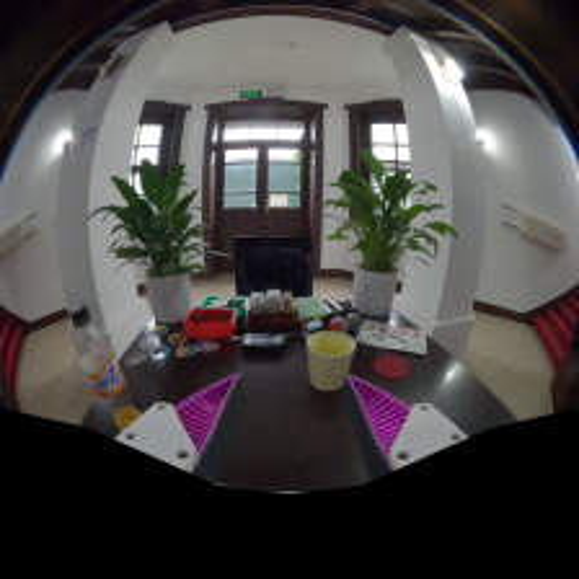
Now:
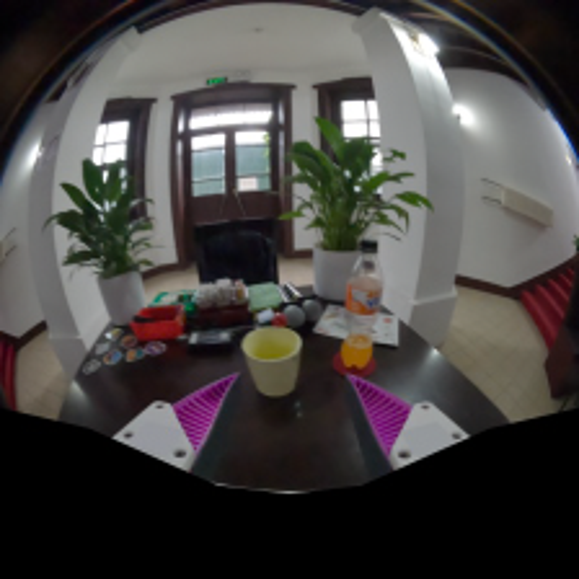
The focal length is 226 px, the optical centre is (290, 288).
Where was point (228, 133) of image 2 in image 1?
[261, 148]
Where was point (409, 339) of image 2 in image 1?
[434, 352]
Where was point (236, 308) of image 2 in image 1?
[285, 316]
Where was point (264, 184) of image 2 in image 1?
[295, 202]
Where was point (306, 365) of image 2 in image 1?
[350, 367]
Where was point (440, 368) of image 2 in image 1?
[460, 374]
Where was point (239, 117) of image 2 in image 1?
[272, 133]
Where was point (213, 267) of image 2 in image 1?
[253, 278]
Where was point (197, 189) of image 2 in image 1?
[228, 202]
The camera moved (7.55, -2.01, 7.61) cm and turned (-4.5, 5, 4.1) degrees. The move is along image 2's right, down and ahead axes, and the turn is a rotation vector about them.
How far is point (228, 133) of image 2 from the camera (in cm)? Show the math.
In image 1: (261, 148)
Lens distortion: too large to triangulate
Estimated depth ≈ 300.1 cm
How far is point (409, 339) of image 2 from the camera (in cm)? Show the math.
In image 1: (434, 352)
Lens distortion: too large to triangulate
Estimated depth ≈ 48.4 cm
